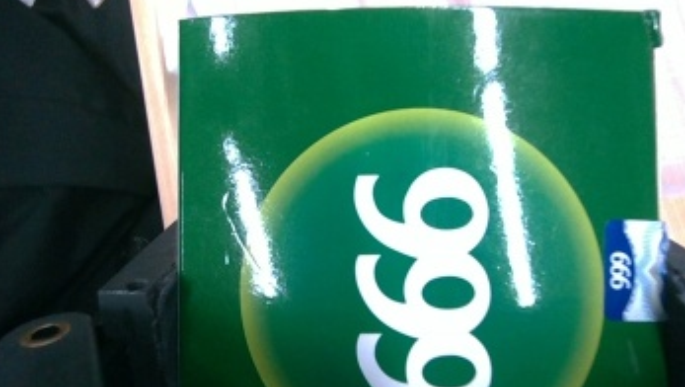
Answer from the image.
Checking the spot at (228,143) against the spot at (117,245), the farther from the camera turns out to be the spot at (117,245).
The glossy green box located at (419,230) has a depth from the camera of 6.7 centimetres.
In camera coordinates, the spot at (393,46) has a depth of 6.8 centimetres.
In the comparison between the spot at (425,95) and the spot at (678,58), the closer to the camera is the spot at (425,95).
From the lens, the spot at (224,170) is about 7.0 centimetres away.
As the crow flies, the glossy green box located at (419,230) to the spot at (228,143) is 3.4 centimetres.
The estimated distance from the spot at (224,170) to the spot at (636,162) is 6.6 centimetres.
